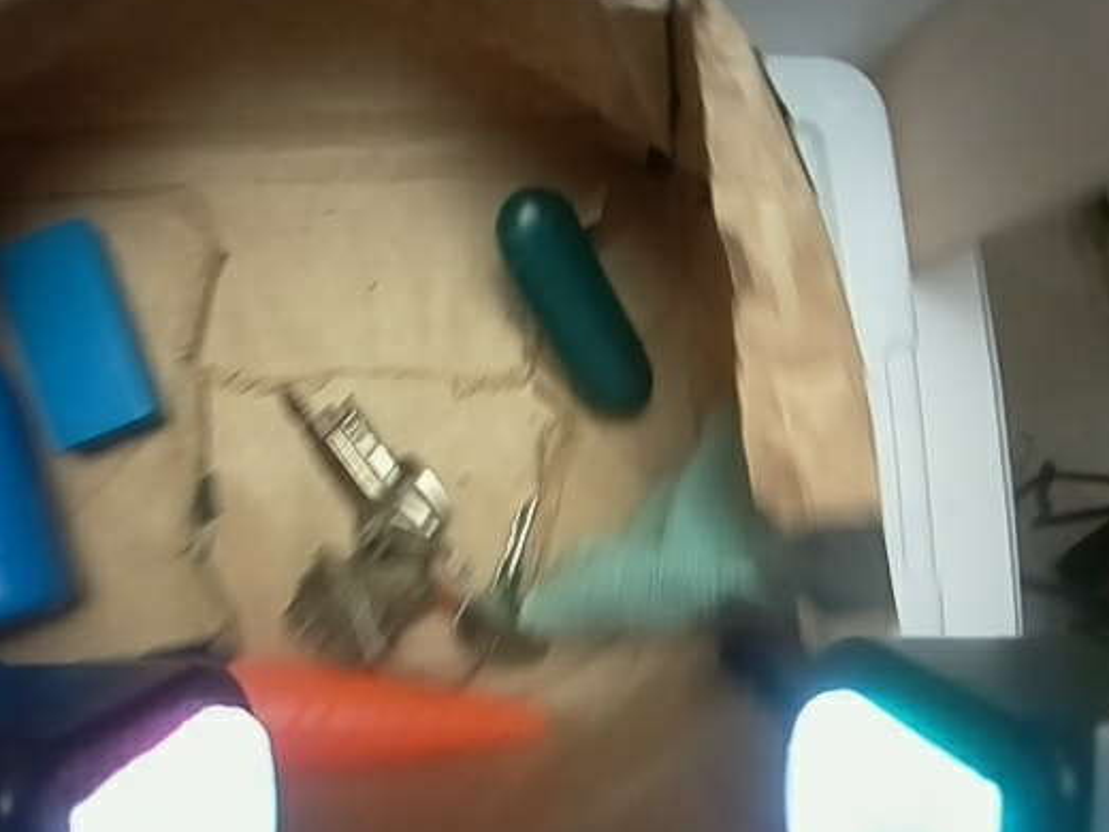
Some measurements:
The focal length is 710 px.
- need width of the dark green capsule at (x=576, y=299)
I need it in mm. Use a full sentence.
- Measured across, the dark green capsule at (x=576, y=299) comes to 24 millimeters.
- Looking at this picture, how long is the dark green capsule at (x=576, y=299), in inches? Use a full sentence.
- The longest side of the dark green capsule at (x=576, y=299) is approximately 2.9 inches.
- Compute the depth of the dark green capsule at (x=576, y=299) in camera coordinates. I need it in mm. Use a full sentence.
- From the viewpoint of this photo, the dark green capsule at (x=576, y=299) is 205 millimeters away.
